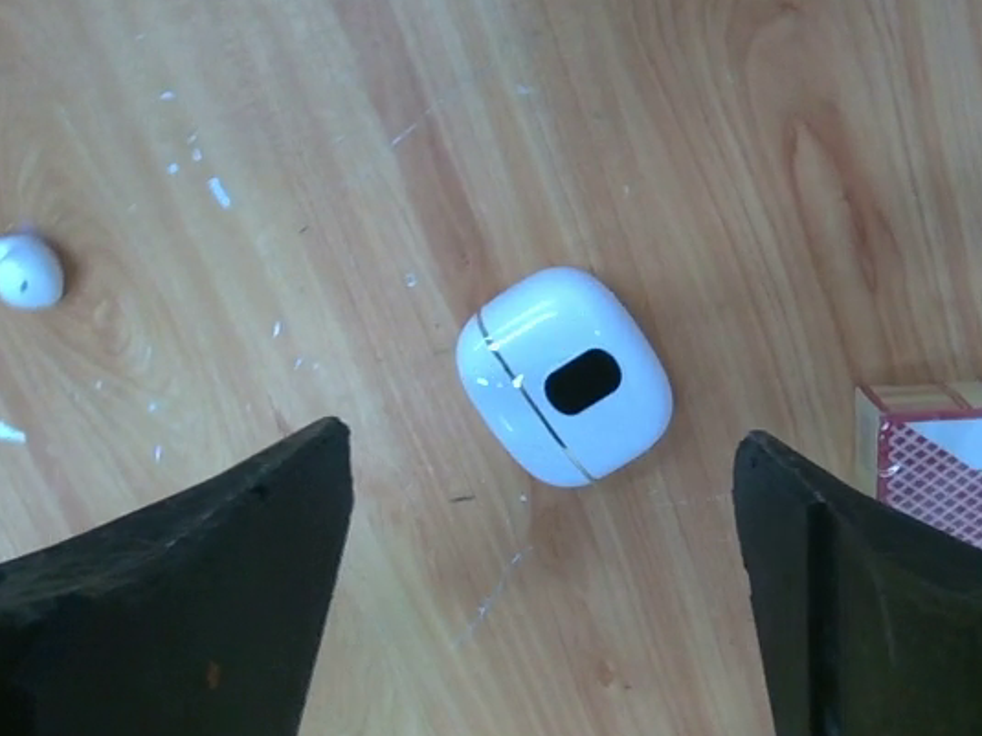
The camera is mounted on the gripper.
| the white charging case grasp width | 4.5 cm |
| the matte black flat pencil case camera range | No matte black flat pencil case visible |
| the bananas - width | Not found |
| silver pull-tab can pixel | No silver pull-tab can visible |
